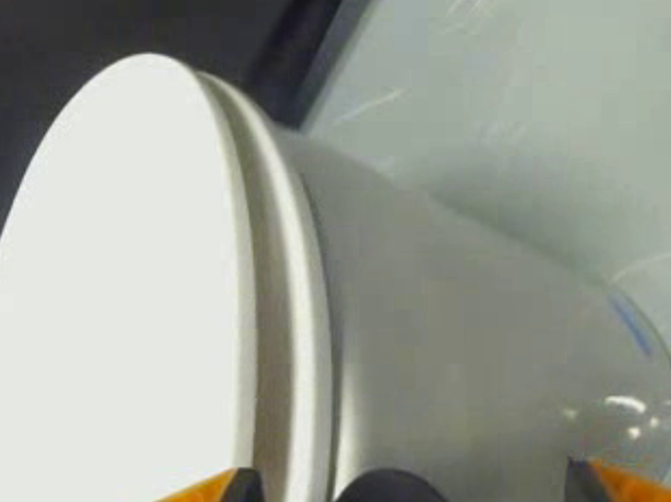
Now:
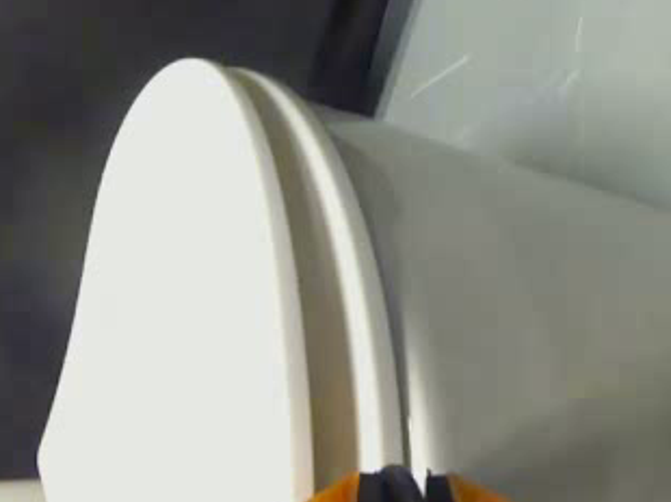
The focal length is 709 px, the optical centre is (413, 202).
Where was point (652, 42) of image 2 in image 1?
[579, 103]
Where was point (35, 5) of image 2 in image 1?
out of view
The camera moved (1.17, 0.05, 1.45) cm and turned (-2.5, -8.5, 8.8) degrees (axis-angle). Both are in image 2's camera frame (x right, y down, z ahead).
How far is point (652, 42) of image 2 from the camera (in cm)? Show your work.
Match in image 1: (579, 103)
Lens distortion: too large to triangulate
Depth by eye ~ 48.0 cm
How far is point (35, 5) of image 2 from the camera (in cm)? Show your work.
Match in image 1: out of view, so can't triangulate
Depth by eye ~ 59.2 cm
